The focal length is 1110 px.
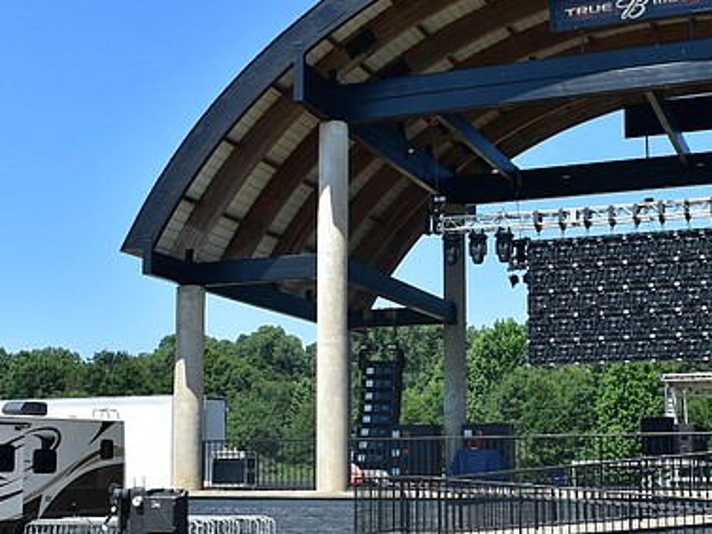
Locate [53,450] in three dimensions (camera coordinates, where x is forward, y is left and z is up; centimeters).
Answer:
(2340, 630, -384)

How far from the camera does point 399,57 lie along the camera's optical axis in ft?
73.9

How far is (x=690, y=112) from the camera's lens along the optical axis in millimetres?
24147

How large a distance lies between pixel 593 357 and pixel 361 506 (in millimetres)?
7869

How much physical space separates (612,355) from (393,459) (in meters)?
5.54

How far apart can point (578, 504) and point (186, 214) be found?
993cm

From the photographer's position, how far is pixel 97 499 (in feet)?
80.4

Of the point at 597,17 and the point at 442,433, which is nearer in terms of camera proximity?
the point at 597,17

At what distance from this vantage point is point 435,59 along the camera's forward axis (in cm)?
2284

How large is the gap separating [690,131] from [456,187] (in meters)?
5.55

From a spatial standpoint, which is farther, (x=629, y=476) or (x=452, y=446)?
(x=452, y=446)

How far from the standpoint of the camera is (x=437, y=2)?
21.3 m

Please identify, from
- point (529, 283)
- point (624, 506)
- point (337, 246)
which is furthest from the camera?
point (529, 283)

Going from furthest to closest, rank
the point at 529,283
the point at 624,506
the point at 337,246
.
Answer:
1. the point at 529,283
2. the point at 337,246
3. the point at 624,506

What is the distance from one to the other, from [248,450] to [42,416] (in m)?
4.33

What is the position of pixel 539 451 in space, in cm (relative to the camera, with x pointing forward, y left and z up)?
(5687, -954, -963)

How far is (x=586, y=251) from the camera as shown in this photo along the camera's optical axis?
24785 millimetres

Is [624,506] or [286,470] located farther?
[286,470]

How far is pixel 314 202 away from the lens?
26.1 meters

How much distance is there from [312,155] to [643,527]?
11.3m

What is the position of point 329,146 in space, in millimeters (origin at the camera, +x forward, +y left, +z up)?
(21707, 495, 2315)

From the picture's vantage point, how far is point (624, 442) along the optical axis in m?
55.7

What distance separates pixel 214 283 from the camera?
2363 centimetres
